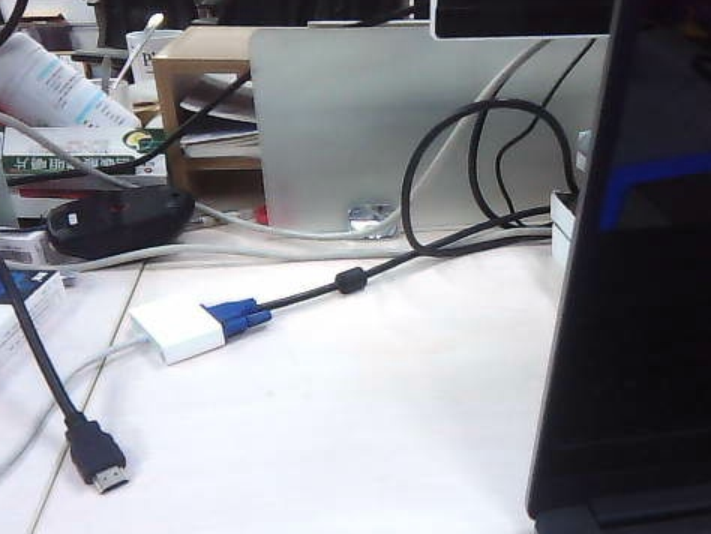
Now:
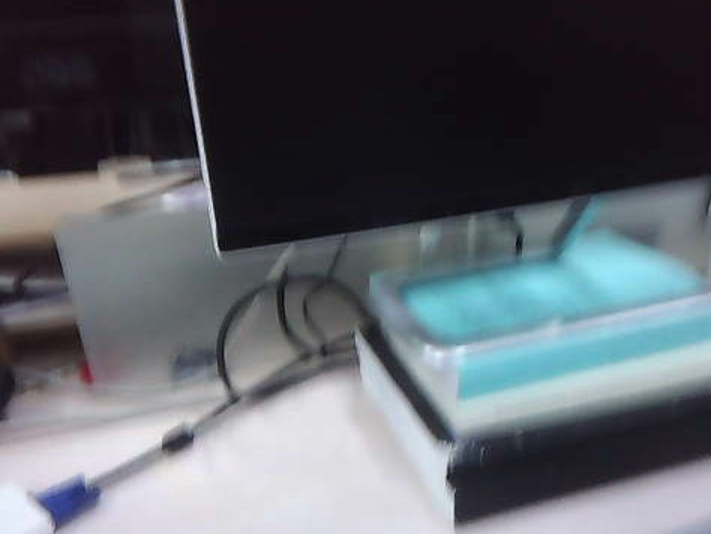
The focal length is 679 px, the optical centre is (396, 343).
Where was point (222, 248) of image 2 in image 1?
[441, 36]
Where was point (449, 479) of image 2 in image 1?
hidden
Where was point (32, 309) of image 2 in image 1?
[216, 144]
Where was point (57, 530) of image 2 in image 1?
[226, 343]
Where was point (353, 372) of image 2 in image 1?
[542, 248]
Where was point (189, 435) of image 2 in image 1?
[363, 279]
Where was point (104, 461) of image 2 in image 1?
[276, 292]
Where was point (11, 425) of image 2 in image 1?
[187, 250]
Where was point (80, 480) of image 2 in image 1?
[251, 303]
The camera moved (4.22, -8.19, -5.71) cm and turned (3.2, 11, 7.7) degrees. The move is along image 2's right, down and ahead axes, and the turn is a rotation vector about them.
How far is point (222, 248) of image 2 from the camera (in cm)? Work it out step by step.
In image 1: (441, 36)
Lens distortion: small
With the camera's turn undone = (441, 36) rotated by (-3.2, -11, -7.7) degrees = (272, 83)
Parallax in y = 83 - 248 = -165 px
Pixels from centre = 83 - 343 = -260 px
Depth = (focal length · move down - pixels from centre · move ahead) / parallax = (679 · (-8.19) - (-260) · (-5.71)) / (-165) = (-5561.01 - 1484.6) / (-165) = -7045.61 / (-165) = 42.7 cm
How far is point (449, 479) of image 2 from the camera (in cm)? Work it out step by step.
In image 1: hidden, so can't triangulate
Estimated depth ≈ 45.2 cm
